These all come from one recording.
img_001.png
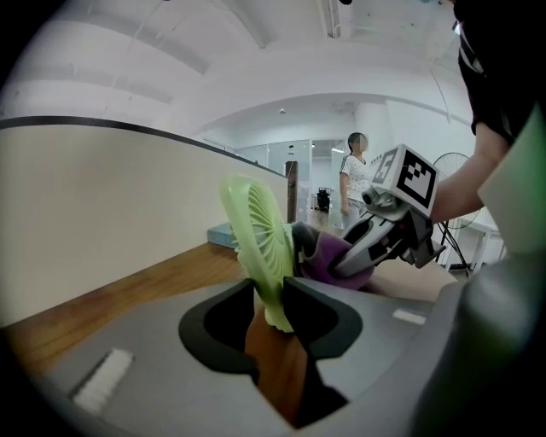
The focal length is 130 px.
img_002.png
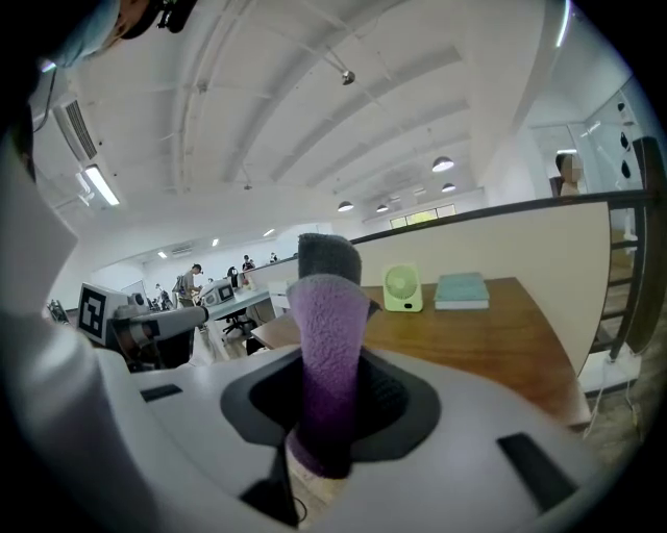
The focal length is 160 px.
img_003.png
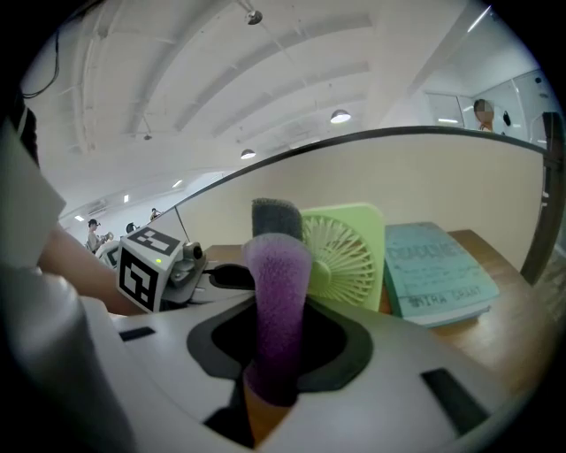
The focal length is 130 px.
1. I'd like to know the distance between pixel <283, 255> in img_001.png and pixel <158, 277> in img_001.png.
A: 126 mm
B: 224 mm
B
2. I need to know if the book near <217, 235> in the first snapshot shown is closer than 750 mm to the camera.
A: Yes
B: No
A
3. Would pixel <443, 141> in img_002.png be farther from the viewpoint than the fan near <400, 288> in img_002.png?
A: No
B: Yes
B
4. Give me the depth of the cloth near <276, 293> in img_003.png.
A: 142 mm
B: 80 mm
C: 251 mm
B
